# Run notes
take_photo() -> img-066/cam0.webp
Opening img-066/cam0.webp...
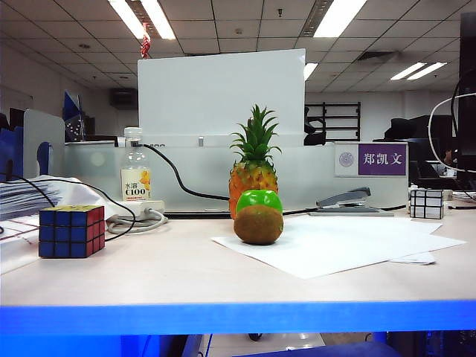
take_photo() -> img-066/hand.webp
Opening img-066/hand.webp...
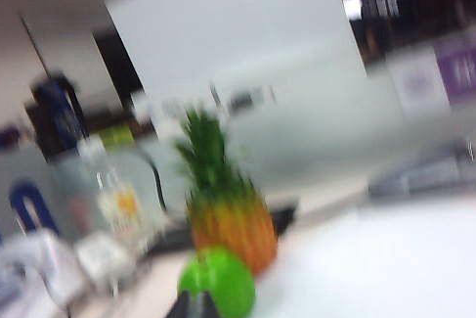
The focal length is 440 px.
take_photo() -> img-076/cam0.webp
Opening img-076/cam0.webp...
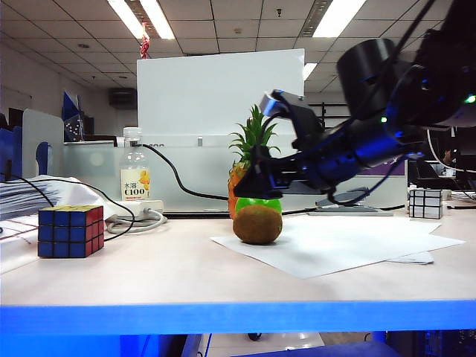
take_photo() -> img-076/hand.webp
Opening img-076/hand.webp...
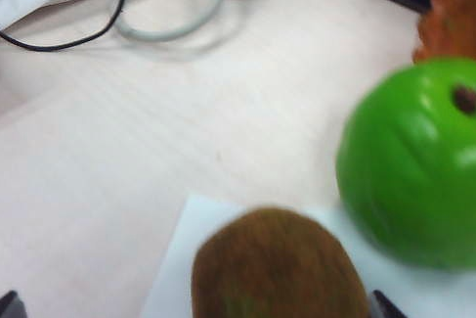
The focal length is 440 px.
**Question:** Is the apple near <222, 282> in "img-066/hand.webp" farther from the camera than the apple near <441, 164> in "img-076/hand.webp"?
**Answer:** Yes.

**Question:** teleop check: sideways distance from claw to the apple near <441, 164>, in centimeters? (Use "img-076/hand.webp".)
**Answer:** 7.4 cm right.

